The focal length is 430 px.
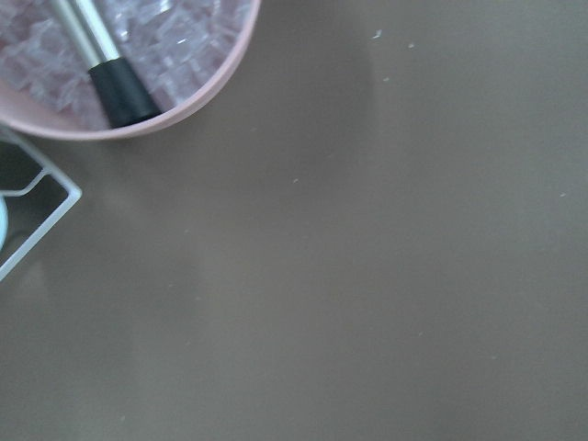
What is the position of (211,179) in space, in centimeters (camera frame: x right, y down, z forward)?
(-6.2, -3.3, 32.1)

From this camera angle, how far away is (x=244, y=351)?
1.065 feet

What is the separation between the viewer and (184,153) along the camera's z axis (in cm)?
32.0

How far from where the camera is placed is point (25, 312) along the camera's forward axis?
0.322 m

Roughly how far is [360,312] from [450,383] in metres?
0.088

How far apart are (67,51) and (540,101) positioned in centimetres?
33.6

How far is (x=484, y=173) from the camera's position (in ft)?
1.059

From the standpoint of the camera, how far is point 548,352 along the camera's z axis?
327 mm

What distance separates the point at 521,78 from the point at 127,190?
1.011 feet

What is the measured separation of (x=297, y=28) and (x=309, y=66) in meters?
0.030

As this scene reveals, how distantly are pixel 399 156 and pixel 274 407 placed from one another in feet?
0.698

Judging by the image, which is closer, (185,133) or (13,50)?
(13,50)

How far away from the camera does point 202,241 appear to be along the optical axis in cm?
32.2

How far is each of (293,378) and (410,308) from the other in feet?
0.341

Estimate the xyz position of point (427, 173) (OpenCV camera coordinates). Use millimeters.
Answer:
(100, -38, 322)

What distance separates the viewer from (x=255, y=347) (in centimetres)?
32.5

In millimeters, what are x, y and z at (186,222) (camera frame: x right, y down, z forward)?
(-81, 0, 322)

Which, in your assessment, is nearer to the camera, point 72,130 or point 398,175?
point 72,130

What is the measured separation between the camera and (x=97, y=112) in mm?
275

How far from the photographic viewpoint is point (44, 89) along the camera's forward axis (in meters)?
0.270

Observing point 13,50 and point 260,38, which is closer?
point 13,50
